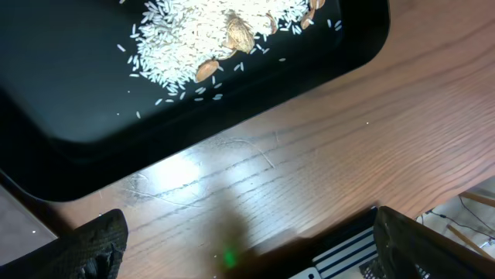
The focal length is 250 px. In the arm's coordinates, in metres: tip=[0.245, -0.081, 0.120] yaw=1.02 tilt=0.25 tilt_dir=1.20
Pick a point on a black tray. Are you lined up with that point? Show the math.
Black tray: pixel (74, 146)
Spot straight below the gripper: (213, 139)
Offset right in the image ≈ -0.106 m
Offset up in the image ≈ -0.013 m
Image right, in the arm's axes = (cos(yaw), sin(yaw)) = (cos(1.02), sin(1.02)) = (0.523, 0.852)
Image up, in the arm's axes = (-sin(yaw), cos(yaw)) = (-0.852, 0.523)
Move = offset right * image right + offset up * image up = -0.106 * (0.523, 0.852) + (-0.013) * (-0.852, 0.523) = (-0.044, -0.097) m
New position = tip + move = (0.245, -0.081) + (-0.044, -0.097) = (0.201, -0.178) m
Distance to move = sqrt((-0.044)^2 + (-0.097)^2) = 0.107 m
Lined up (within 0.02 m)? 0.107 >= 0.02, so no
